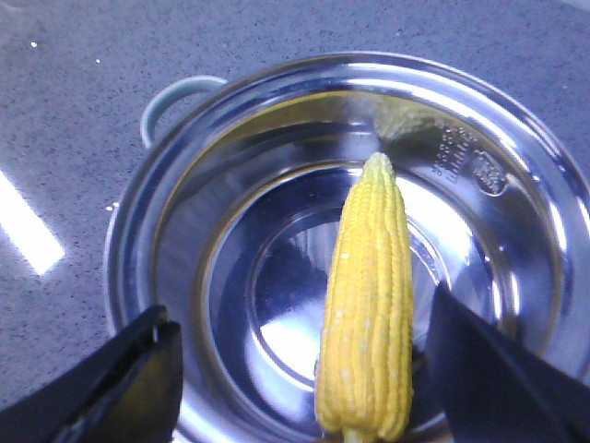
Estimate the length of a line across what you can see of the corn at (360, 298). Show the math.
Actual size ~ 4.1 cm
Edge pixels: (326, 298), (412, 298)
Size in the image = 412 - 326 = 86 px
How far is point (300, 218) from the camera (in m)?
0.341
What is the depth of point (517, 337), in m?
0.226
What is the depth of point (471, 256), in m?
0.290
